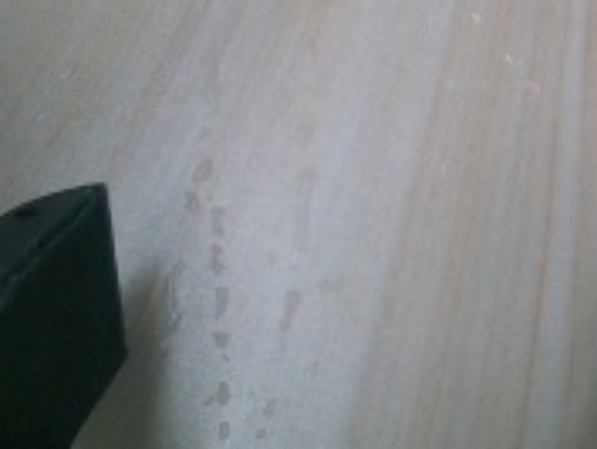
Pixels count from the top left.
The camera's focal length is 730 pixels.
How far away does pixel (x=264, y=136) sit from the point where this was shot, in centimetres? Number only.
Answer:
11.6
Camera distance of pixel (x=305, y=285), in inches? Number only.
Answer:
4.2
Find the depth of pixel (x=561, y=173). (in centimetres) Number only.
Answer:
11.0
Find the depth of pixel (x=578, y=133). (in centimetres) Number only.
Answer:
11.3
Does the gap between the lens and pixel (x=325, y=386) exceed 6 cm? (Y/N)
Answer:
Y.
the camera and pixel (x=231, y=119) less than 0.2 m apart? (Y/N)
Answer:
Y.
